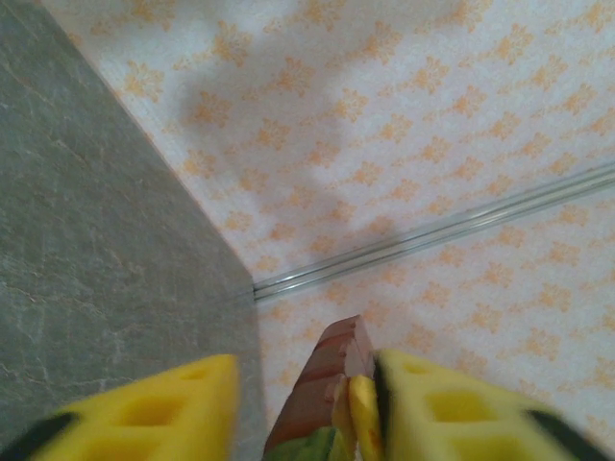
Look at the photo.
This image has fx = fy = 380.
Length of the straight line joining the point at 404,206 and the aluminium rail at 461,226?
Answer:
Estimated: 13.9 cm.
Estimate the camera's range to the aluminium rail at 461,226.
Answer:
78.1 cm, roughly.
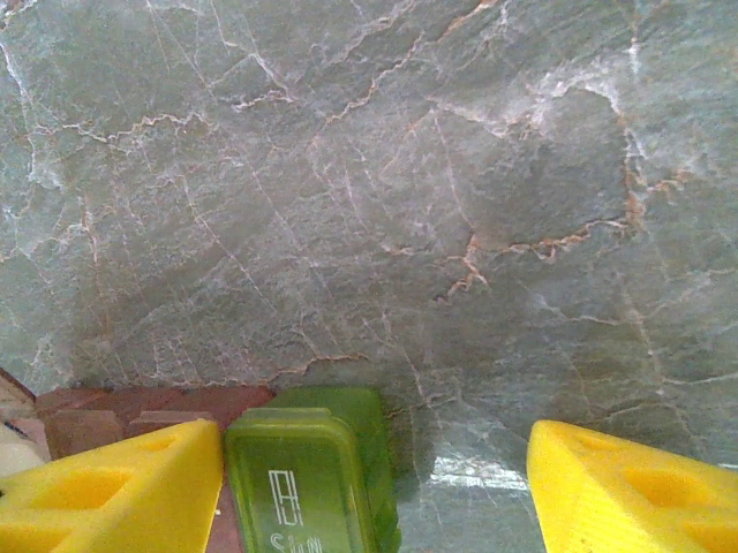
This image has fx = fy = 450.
Length of the straight line joining the table at 347,173 and the point at 678,332?
Answer:
Estimated: 7.1 cm.
Estimate the camera's range to the table at 347,173.
Answer:
9.8 cm, roughly.
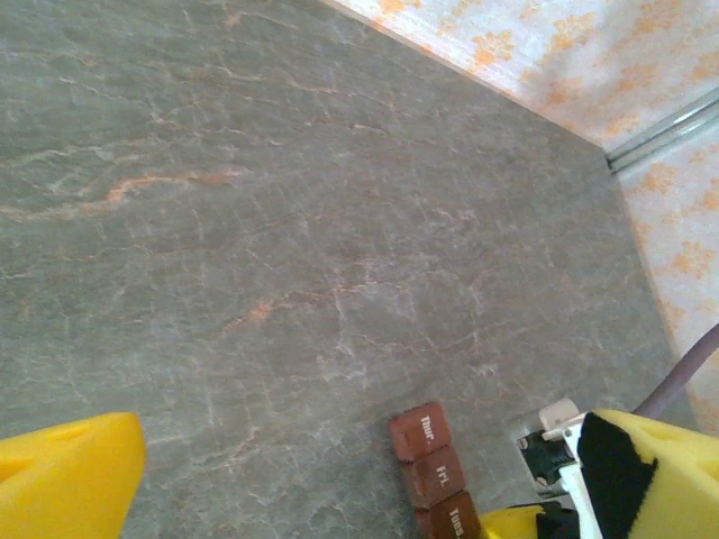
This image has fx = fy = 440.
Length of the straight line joining the point at 474,419 and the strip at 433,472?
Answer:
Estimated: 8.9 cm.
Estimate the camera's range to the strip at 433,472.
Answer:
27.6 cm, roughly.
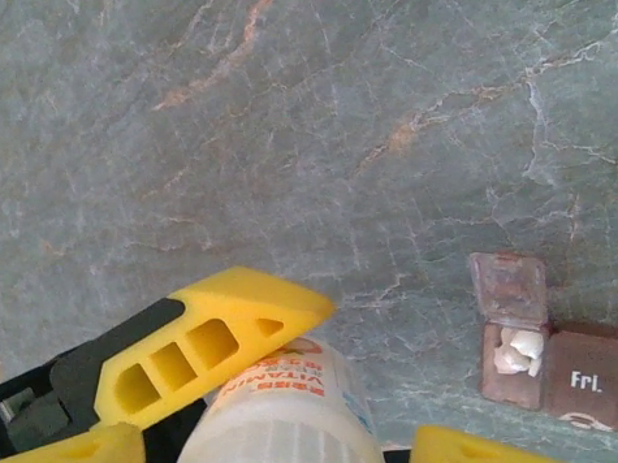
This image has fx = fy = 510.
Length of the straight line joining the grey table at 245,107 and the point at 246,141?
Answer:
Estimated: 2.0 cm.
Estimate the camera's range to the grey table at 245,107.
Answer:
31.1 cm, roughly.
